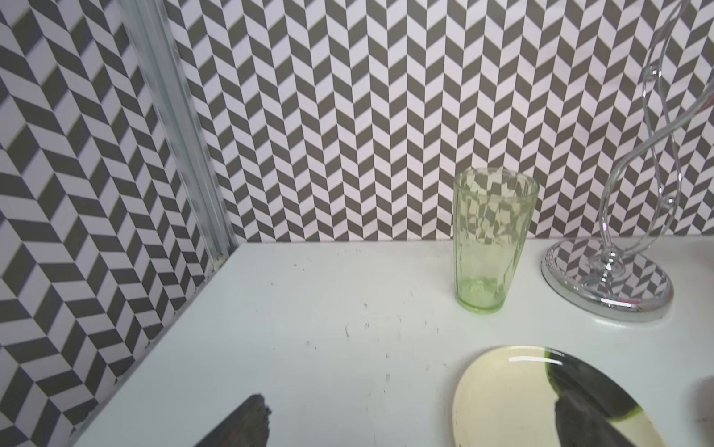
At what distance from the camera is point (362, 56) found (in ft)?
1.331

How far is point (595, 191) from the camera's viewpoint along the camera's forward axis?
0.440 m

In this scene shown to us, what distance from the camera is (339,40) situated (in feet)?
1.317

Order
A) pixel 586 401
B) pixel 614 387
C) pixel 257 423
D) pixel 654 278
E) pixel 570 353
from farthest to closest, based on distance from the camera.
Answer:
pixel 654 278 > pixel 570 353 > pixel 614 387 > pixel 257 423 > pixel 586 401

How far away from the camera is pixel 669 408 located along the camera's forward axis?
213 millimetres

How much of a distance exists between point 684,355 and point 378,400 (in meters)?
0.308

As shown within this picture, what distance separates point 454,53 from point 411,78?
63mm

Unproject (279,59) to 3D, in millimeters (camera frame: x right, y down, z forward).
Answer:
(-99, -203, 422)

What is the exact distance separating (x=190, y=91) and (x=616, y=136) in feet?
2.013

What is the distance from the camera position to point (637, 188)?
16.92 inches

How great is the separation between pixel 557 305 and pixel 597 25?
0.336m

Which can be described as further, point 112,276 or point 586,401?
point 112,276

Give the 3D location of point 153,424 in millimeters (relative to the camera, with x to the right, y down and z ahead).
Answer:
(-169, 159, 273)

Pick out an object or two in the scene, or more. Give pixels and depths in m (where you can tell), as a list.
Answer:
- cream plate [499, 407]: 0.233 m
- green glass [494, 241]

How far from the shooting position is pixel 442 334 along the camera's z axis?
31.5 cm

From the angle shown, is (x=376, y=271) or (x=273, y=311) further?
(x=376, y=271)

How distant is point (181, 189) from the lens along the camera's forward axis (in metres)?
0.463

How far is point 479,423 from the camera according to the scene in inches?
8.89
